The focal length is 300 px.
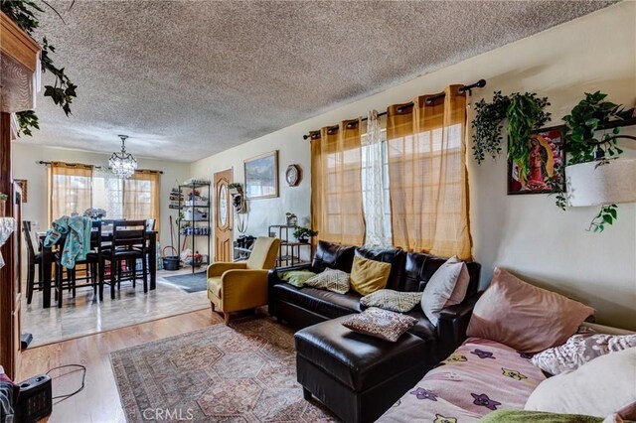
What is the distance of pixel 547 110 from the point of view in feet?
6.87

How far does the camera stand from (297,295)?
2.91 m

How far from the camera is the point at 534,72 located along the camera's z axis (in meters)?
2.16

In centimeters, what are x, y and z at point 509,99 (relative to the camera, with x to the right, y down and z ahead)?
(142, -83, 223)

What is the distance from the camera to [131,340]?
2.83m

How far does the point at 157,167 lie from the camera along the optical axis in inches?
261

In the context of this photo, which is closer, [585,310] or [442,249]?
[585,310]

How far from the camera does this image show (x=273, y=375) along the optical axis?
7.20 feet

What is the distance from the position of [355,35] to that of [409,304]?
6.46ft

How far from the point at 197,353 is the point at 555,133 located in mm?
3211

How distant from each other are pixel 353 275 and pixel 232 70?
2.15 metres

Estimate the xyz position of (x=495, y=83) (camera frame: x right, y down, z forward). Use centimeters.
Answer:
(140, -100, 236)

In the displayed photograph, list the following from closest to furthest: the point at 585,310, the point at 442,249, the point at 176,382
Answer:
the point at 585,310
the point at 176,382
the point at 442,249

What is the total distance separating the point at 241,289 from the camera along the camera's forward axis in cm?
324

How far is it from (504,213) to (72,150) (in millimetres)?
6934

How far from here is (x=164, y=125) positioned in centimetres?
410

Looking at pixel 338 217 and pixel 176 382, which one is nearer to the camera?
pixel 176 382

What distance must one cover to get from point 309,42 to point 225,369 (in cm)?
251

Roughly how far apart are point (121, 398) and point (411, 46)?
3.15m

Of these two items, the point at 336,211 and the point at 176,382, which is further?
the point at 336,211

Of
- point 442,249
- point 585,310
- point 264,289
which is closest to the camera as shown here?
point 585,310

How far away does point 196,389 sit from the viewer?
2.03m

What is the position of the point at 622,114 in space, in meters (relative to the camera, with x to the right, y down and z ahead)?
(1.78, -0.57, 1.75)
